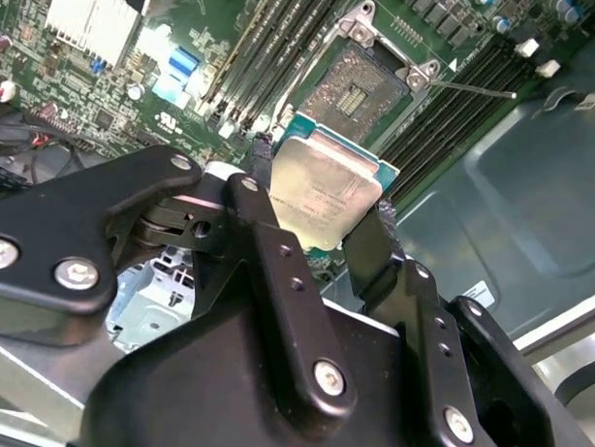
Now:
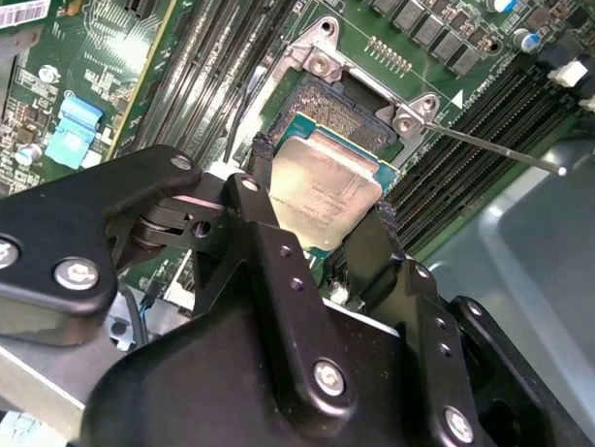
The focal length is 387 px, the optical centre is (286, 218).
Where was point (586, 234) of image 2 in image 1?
[535, 157]
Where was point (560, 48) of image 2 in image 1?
[522, 30]
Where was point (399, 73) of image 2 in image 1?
[413, 43]
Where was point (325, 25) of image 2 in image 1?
[365, 7]
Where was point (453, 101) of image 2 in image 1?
[449, 66]
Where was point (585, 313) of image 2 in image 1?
[530, 202]
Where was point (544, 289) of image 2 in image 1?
[506, 194]
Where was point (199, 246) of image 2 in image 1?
on the gripper
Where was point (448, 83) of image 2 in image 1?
[446, 53]
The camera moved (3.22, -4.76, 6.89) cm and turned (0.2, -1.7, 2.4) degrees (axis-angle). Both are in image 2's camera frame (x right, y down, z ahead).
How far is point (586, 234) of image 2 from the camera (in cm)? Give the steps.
Match in image 1: (535, 157)
Lens distortion: small
With the camera's turn undone = (535, 157) rotated by (-0.2, 1.7, -2.4) degrees = (549, 146)
Shift in y = 146 - 234 = -88 px
Pixels from centre = 146 - 218 = -72 px
Depth = (focal length * move down - pixels from centre * move ahead) / shift = (387 * (-4.76) - (-72) * 6.89) / (-88) = (-1842.12 - (-496.08)) / (-88) = -1346.04 / (-88) = 15.3 cm
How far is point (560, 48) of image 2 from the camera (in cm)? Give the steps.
Match in image 1: (522, 30)
Lens distortion: small
With the camera's turn undone = (522, 30) rotated by (-0.2, 1.7, -2.4) degrees = (529, 18)
Shift in x = 529 - 560 = -31 px
Pixels from centre = 529 - 286 = 243 px
Depth = (focal length * move right - pixels from centre * move ahead) / shift = (387 * 3.22 - 243 * 6.89) / (-31) = (1246.14 - 1674.27) / (-31) = -428.13 / (-31) = 13.8 cm
